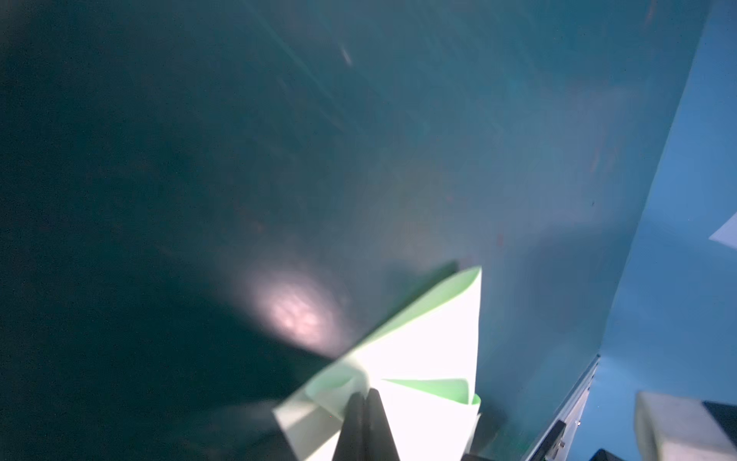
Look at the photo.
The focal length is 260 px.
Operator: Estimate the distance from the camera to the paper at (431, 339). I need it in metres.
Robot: 0.105
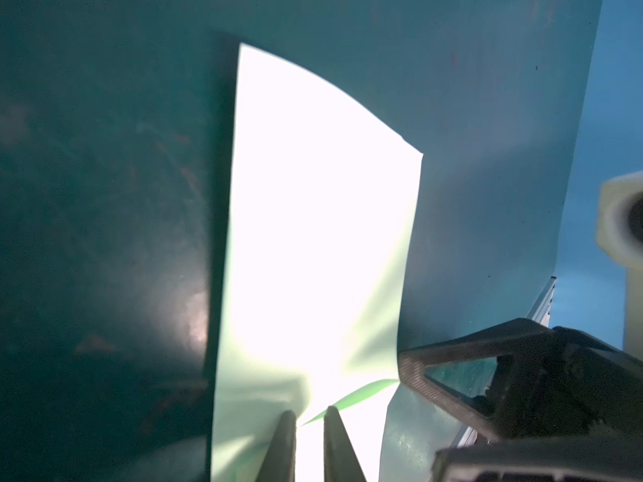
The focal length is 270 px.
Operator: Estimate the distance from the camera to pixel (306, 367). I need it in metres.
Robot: 0.095
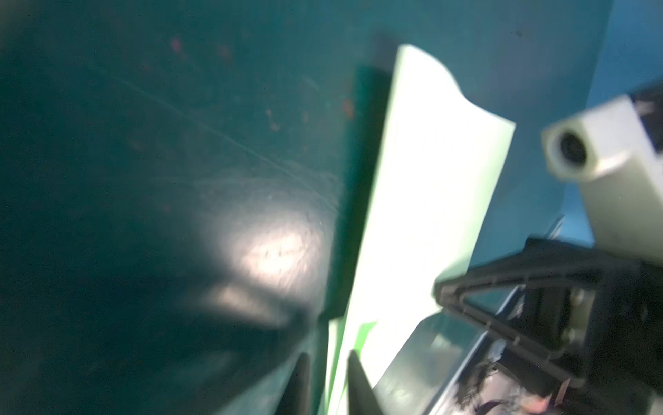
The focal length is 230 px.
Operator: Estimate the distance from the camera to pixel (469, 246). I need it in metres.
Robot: 0.172
